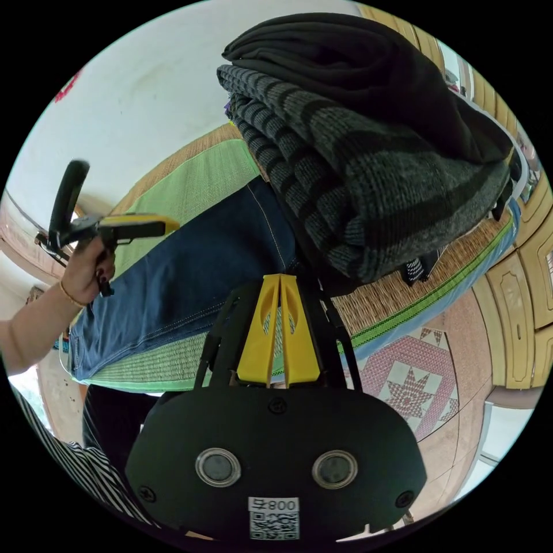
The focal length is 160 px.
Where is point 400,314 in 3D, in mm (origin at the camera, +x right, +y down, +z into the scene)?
(192, 51, 204)

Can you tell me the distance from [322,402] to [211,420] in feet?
0.12

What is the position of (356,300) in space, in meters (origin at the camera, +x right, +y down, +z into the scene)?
(0.125, 0.029, 0.233)

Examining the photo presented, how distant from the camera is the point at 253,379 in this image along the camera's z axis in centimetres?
6.0

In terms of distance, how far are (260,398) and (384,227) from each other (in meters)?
0.08

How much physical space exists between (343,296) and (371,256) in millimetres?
193

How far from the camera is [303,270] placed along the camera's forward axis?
0.786 ft

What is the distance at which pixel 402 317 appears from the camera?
201mm

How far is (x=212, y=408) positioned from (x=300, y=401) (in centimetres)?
3.0

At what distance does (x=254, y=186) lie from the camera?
0.36 metres

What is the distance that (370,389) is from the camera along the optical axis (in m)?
0.76

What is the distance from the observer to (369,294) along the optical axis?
0.754 ft

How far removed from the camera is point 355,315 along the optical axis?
0.742 ft

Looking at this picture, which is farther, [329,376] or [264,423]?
[329,376]

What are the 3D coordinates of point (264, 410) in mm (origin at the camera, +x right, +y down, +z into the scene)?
(-4, 42, 43)

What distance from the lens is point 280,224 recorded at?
0.29 meters

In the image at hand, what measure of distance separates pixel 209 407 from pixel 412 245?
103 millimetres

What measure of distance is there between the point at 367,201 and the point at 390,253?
24 mm

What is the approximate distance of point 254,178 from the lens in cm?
37.2
